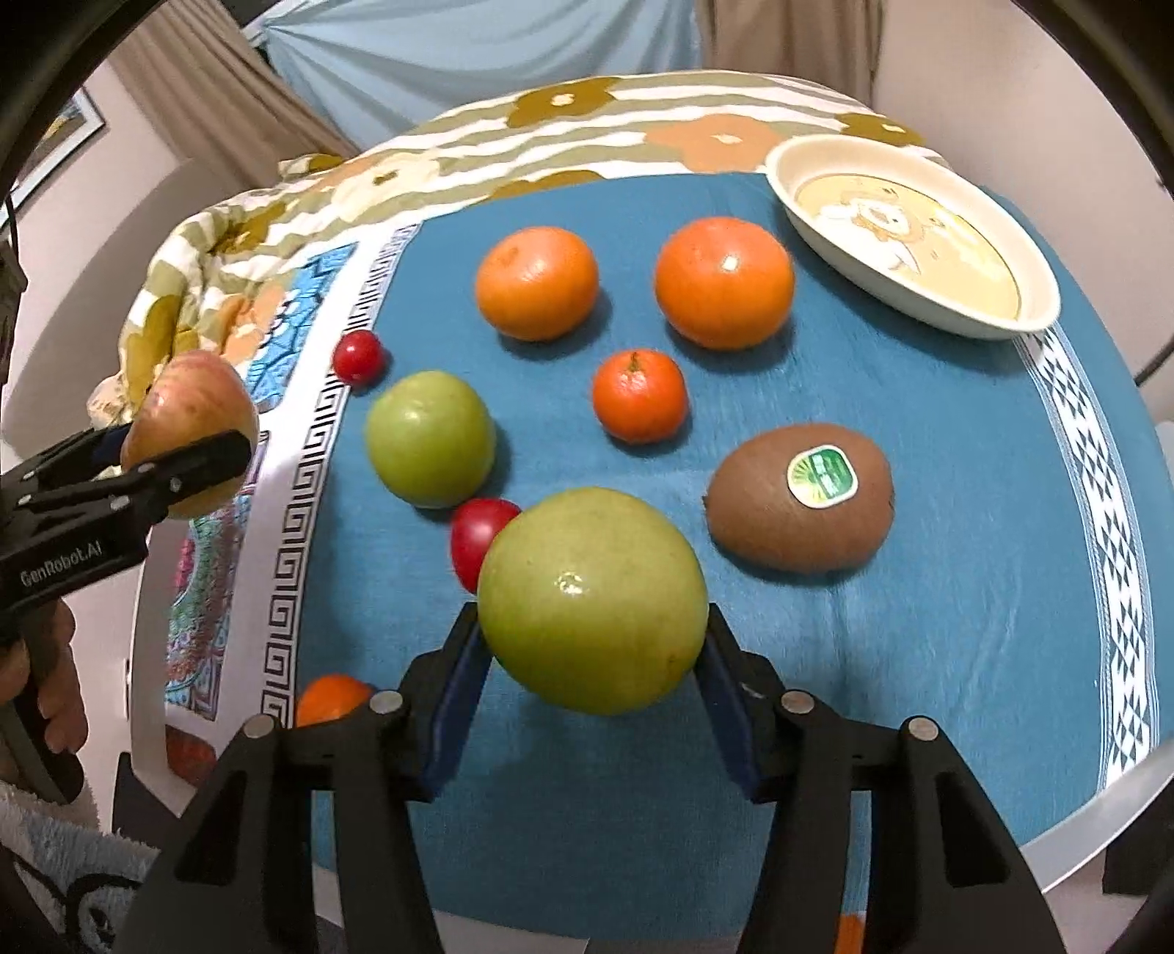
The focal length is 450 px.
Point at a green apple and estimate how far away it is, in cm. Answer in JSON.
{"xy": [591, 599], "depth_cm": 8.5}
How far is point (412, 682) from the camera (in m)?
0.080
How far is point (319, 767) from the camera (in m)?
0.057
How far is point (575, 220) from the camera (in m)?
0.252
